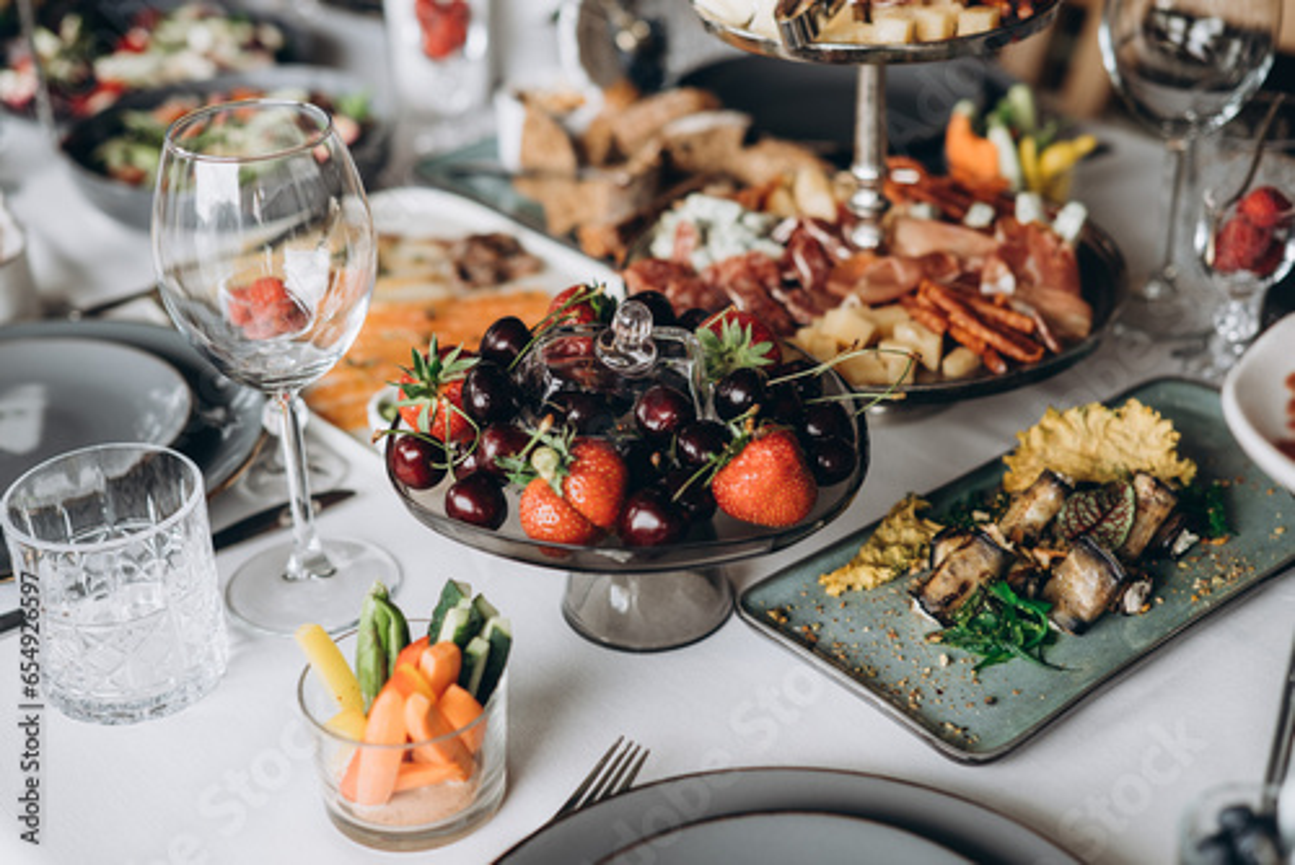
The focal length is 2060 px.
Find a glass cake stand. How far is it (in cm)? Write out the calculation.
Location: (643, 576)
Opposite edges: (426, 524), (845, 508)
Apparent span = √((845 - 426)² + (524 - 508)²) = 419 px
Physical span ≈ 18.6 cm
Depth = focal length × physical span / apparent span = 2060 × 18.6 / 419 = 91.4 cm
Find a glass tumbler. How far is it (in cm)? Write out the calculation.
Location: (407, 770)
Opposite edges: (317, 752), (503, 788)
Apparent span = √((503 - 317)² + (788 - 752)²) = 189 px
Physical span ≈ 7.3 cm
Depth = focal length × physical span / apparent span = 2060 × 7.3 / 189 = 79.6 cm
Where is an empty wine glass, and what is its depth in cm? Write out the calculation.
Location: (273, 312)
Opposite edges: (242, 104), (319, 622)
Apparent span = √((319 - 242)² + (622 - 104)²) = 524 px
Physical span ≈ 22.2 cm
Depth = focal length × physical span / apparent span = 2060 × 22.2 / 524 = 87.3 cm
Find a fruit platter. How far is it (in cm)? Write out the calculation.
Location: (628, 457)
Opposite edges: (379, 431), (866, 472)
Apparent span = √((866 - 379)² + (472 - 431)²) = 489 px
Physical span ≈ 20.5 cm
Depth = focal length × physical span / apparent span = 2060 × 20.5 / 489 = 86.4 cm
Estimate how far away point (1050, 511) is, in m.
0.918
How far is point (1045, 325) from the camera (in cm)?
104.3
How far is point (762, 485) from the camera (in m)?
0.828
